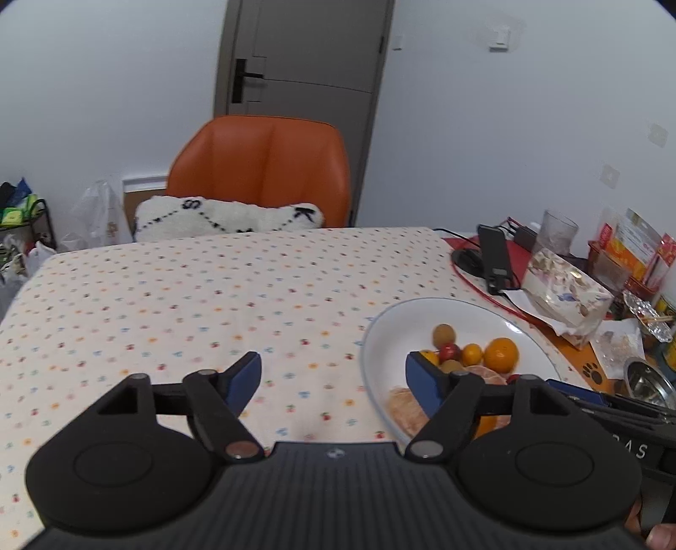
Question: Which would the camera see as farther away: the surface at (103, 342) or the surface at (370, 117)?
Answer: the surface at (370, 117)

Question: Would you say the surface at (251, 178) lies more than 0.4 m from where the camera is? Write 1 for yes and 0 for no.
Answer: 1

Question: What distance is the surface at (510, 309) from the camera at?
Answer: about 0.395 m

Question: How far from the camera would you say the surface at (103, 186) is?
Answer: about 1.129 m

